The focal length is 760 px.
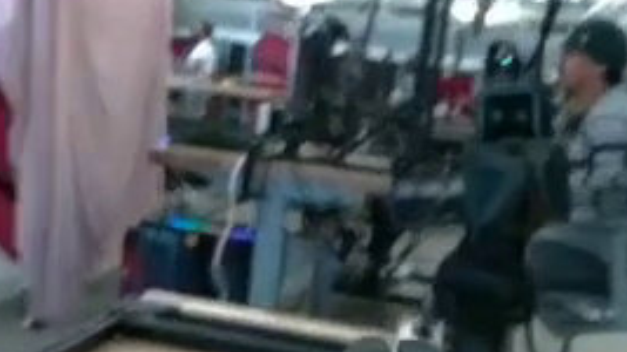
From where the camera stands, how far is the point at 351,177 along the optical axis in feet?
8.241

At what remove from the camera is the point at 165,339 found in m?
0.792

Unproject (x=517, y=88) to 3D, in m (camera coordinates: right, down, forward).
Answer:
(0.166, -0.071, 0.622)

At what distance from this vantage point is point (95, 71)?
128.41 inches

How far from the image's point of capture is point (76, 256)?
10.617ft

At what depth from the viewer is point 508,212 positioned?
55.4cm

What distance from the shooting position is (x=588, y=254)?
263.2 centimetres

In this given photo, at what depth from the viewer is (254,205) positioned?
2579mm

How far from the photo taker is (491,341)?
0.721m

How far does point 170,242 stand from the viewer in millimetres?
2790

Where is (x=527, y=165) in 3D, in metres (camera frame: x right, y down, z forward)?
(0.160, -0.007, 0.567)
